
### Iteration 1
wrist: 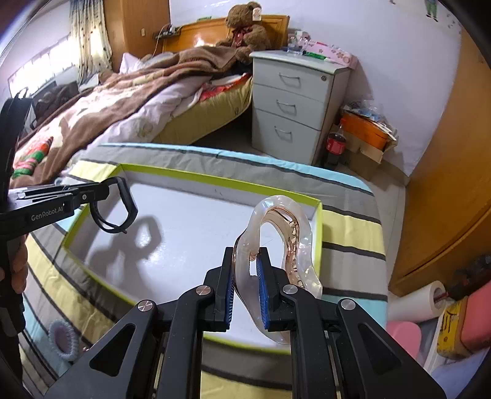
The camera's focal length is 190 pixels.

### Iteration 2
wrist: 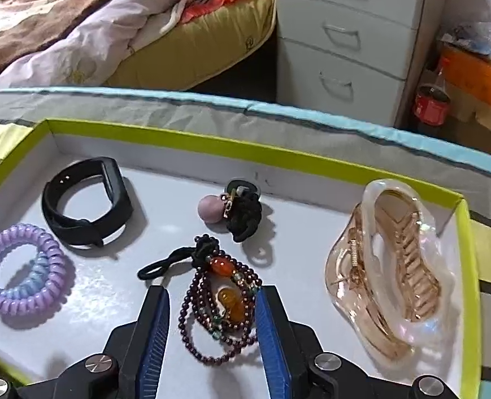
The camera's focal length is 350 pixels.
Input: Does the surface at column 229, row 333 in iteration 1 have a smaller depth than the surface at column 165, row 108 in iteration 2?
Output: Yes.
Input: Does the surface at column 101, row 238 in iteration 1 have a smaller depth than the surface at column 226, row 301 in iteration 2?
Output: No.
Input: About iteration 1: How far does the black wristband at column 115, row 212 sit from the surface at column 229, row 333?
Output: 20.8 centimeters.
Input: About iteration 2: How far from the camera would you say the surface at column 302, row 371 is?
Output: 7.5 centimeters.
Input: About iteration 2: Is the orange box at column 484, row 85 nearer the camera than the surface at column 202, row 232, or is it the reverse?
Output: The surface at column 202, row 232.
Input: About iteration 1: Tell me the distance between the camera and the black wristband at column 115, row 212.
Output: 21.6 centimeters.
